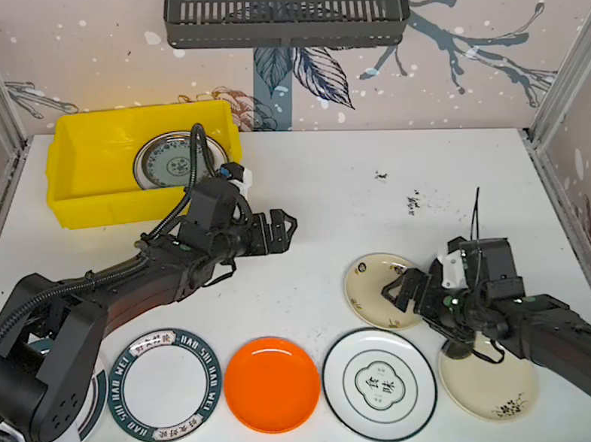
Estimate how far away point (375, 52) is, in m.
1.147
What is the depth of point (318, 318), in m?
0.956
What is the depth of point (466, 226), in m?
1.084
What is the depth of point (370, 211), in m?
1.124
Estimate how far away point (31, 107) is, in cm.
123.7
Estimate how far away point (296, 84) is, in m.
1.206
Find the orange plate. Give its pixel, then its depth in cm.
(272, 384), 87.5 cm
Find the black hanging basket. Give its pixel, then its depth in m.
(202, 12), 0.968 m
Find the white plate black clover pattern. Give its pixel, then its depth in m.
(378, 385), 0.873 m
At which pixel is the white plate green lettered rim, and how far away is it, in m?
(163, 385), 0.877 m
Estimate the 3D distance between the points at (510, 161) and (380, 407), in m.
0.659
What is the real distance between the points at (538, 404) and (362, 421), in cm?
28.0
